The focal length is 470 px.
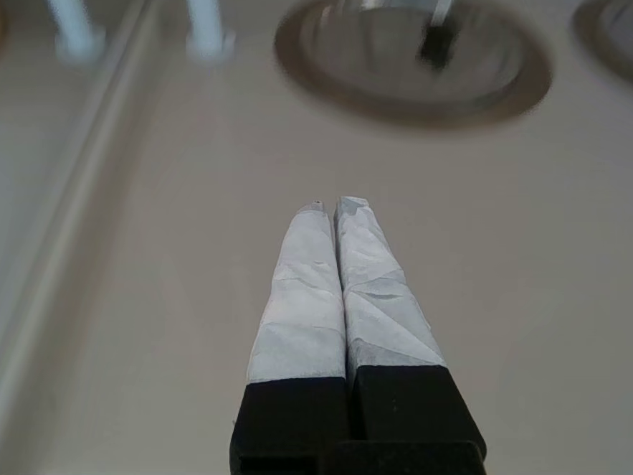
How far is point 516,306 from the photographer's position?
0.35 m

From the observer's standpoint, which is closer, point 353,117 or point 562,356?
point 562,356

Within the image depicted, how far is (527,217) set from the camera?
40.3 cm

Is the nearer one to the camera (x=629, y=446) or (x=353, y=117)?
(x=629, y=446)

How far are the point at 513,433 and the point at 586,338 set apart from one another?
95 millimetres

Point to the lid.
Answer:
(361, 51)

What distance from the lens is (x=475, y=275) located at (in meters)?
0.37

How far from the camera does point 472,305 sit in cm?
34.9

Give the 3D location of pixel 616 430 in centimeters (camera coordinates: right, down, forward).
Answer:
(18.8, 12.2, 30.0)

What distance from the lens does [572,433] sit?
0.976 ft

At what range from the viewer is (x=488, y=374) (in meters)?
0.32

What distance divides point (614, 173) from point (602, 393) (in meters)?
0.22

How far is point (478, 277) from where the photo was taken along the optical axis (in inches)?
14.36

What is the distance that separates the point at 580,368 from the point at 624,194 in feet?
0.61

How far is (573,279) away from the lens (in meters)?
0.37

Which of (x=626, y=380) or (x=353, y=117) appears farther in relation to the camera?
(x=353, y=117)

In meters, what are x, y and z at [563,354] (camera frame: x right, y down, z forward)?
(0.171, 0.081, 0.330)

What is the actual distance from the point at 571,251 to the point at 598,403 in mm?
124
